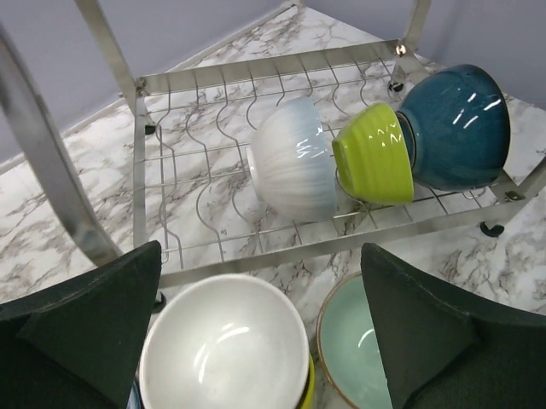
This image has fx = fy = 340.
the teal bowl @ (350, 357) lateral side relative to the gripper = right
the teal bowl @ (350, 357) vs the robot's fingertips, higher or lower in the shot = lower
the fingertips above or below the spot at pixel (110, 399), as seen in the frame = above
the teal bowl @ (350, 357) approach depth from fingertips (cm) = 1.2
